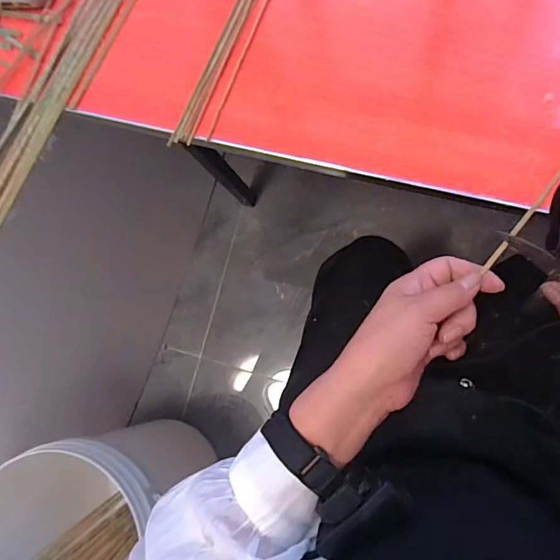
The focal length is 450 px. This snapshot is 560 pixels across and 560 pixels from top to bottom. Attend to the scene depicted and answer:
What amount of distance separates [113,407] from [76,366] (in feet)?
0.555

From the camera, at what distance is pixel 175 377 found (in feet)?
3.632

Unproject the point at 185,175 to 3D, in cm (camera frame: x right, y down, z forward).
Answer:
(-21.3, -24.0, 107.3)

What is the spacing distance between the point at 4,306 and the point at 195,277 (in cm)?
48.0

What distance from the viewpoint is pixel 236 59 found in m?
0.393

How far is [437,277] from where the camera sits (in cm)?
33.3

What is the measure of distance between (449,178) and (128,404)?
94.5cm

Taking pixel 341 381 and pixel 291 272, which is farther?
pixel 291 272

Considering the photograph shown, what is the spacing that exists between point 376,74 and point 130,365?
0.875 m

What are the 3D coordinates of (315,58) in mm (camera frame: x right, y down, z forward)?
(31, -184, 380)

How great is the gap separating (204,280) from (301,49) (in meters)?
0.806

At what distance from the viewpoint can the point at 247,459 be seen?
0.319 metres

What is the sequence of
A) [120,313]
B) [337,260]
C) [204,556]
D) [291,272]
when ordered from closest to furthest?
[204,556] → [337,260] → [120,313] → [291,272]

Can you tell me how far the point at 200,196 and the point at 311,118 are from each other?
77.7 centimetres

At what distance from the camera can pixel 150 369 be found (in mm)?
1103

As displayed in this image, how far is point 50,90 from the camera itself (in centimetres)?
42.3

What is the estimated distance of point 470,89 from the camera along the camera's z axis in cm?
34.5

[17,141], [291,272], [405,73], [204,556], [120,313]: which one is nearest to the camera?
[204,556]

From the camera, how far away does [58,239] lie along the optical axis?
2.637 ft

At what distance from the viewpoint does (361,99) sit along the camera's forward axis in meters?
0.365

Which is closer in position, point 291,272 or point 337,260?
point 337,260

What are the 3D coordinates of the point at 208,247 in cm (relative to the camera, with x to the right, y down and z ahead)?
(-17.3, -7.8, 114.1)

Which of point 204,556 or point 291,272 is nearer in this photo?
point 204,556
